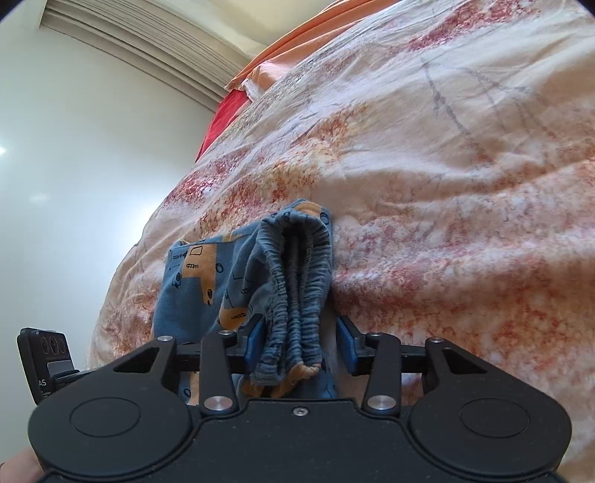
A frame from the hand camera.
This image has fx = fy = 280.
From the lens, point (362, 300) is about 0.127 metres away.
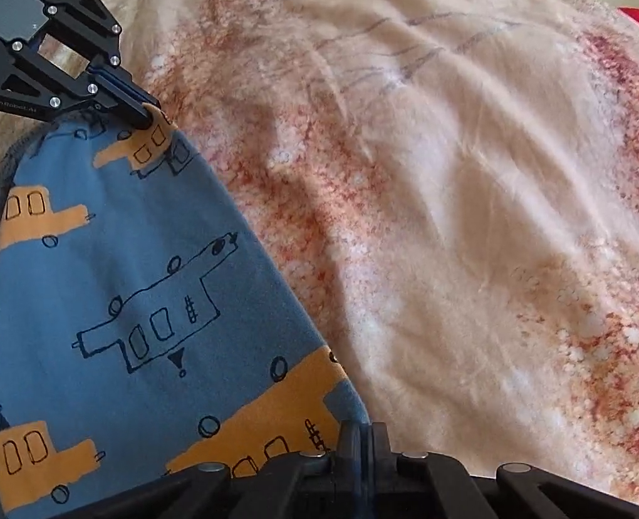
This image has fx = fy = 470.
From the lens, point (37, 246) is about 0.233 metres away.
